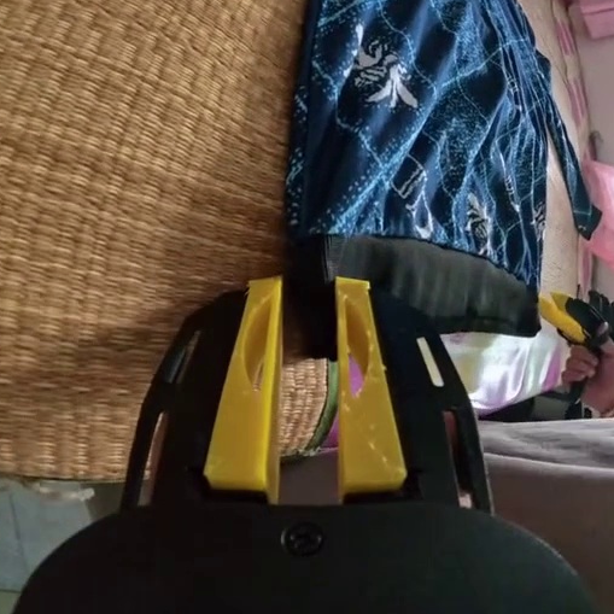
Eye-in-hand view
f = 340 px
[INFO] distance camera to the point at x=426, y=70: 227mm.
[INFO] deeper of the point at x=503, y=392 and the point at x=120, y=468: The point at x=503, y=392.
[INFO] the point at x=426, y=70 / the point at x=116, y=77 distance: 235mm.
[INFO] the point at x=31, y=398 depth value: 107mm.
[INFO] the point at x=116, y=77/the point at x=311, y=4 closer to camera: The point at x=116, y=77.
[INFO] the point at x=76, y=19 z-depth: 96mm.
